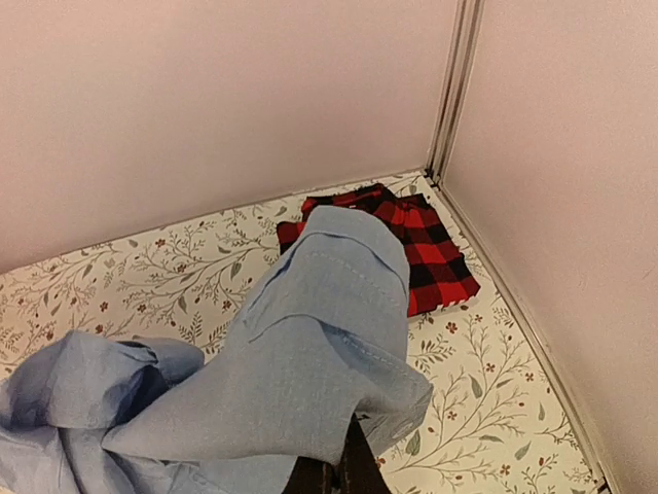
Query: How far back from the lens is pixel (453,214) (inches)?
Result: 24.1 inches.
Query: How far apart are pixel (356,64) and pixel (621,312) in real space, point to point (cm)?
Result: 49.6 centimetres.
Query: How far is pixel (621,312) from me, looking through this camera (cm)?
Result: 31.6 centimetres.
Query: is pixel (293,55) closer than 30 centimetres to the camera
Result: Nope.
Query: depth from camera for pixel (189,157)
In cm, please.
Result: 51.0 centimetres.
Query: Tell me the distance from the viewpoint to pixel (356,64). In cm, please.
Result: 47.6 centimetres.
